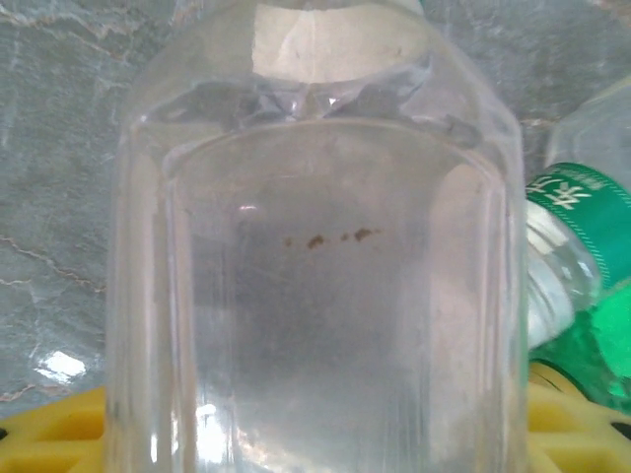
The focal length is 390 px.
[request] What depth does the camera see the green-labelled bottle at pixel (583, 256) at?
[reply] It's about 3.9 inches away.
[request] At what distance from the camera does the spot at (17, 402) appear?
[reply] About 4.5 inches.
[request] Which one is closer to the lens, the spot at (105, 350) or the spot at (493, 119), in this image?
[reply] I'd say the spot at (105, 350).
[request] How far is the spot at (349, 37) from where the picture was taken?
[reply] Maybe 5.2 inches.
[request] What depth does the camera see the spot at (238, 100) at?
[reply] It's roughly 4.9 inches from the lens.
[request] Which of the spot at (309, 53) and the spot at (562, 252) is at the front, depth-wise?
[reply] The spot at (562, 252) is nearer the lens.
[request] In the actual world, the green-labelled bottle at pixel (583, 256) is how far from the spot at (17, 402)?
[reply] Roughly 6.5 inches in a straight line.
